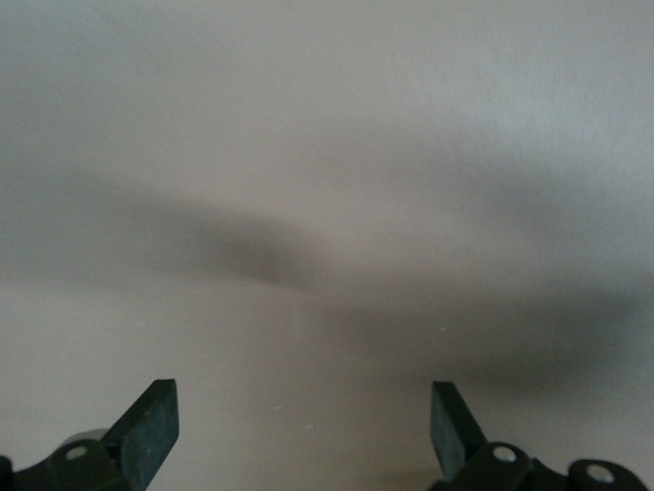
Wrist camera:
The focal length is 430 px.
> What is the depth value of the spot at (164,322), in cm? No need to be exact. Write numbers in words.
Twenty-five centimetres
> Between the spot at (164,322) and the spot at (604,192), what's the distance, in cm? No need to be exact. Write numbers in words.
Twenty-six centimetres
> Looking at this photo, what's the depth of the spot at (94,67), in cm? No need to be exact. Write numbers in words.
Twenty centimetres
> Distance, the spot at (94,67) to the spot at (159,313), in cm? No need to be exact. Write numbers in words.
Thirteen centimetres
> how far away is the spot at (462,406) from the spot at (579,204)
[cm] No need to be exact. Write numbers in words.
Sixteen centimetres
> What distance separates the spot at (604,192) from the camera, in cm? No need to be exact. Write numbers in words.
Twenty-four centimetres
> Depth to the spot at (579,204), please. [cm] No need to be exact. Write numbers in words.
Twenty-four centimetres
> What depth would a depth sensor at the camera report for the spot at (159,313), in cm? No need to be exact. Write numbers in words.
Twenty-five centimetres
